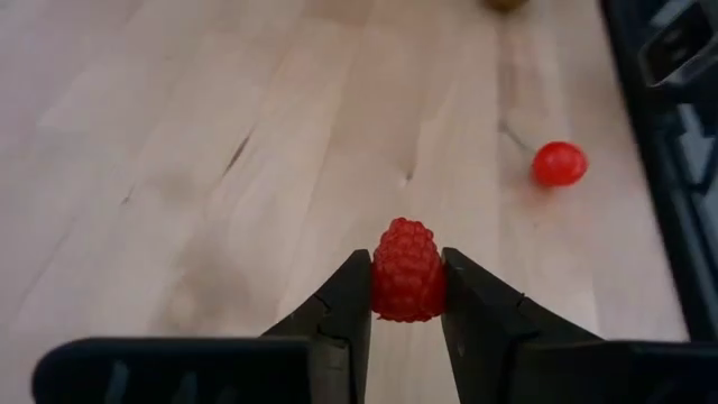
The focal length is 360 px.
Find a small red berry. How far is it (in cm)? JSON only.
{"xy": [407, 271], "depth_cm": 9.0}
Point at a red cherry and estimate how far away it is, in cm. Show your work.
Pixel: (559, 166)
Edge pixels: (559, 141), (559, 185)
Apparent size = 185 - 141 = 44 px
True size: about 2.3 cm
Distance from the camera = focal length * true size / apparent size = 360 * 2.3 / 44 = 18.8 cm
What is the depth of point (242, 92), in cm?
20.2
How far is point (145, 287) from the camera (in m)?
0.14
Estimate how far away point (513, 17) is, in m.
0.28
